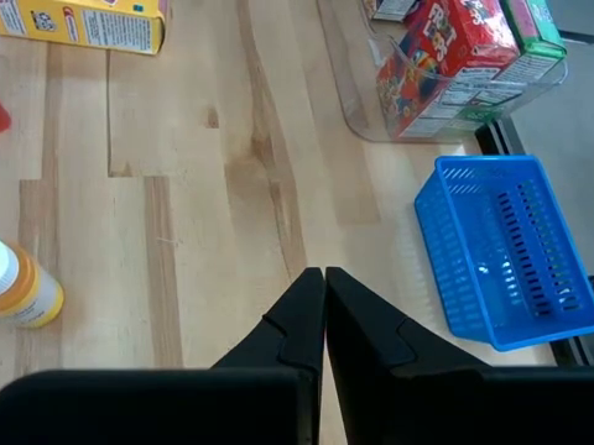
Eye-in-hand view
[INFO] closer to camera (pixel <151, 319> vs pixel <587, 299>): Pixel <151, 319>.
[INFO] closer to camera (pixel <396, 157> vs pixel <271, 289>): Pixel <271, 289>.
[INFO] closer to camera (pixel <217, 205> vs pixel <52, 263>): Pixel <52, 263>.
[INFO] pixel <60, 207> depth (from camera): 28.1 cm.
